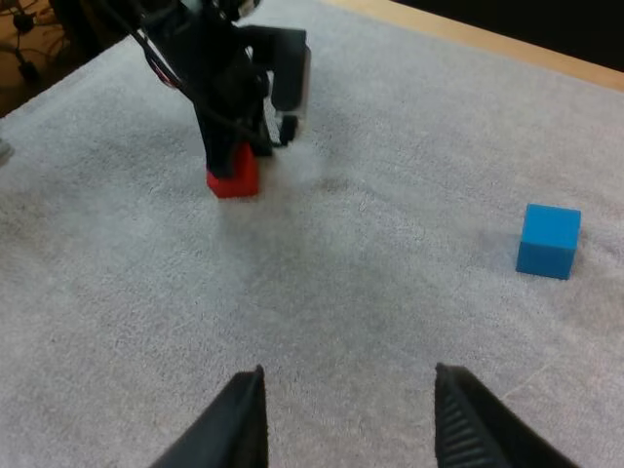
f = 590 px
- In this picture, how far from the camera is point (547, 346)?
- 43.4 centimeters
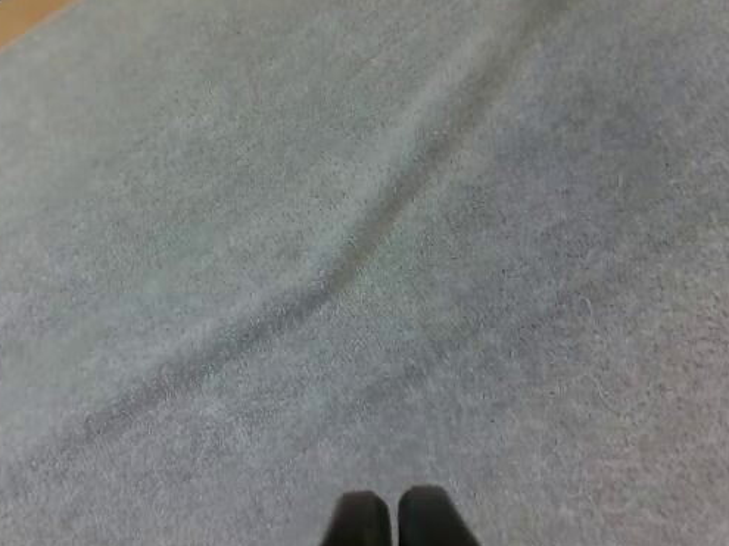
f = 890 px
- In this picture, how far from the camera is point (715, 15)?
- 49.3 centimeters
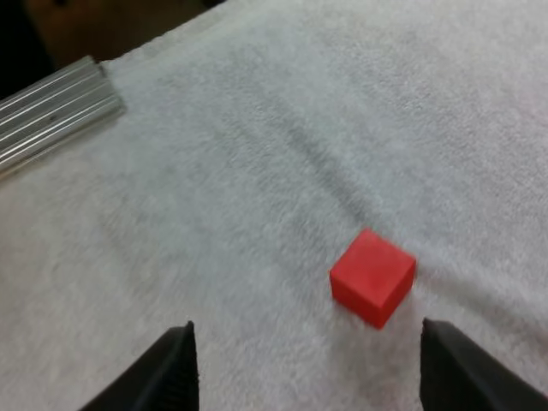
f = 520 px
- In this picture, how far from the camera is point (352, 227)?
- 38.2 centimeters
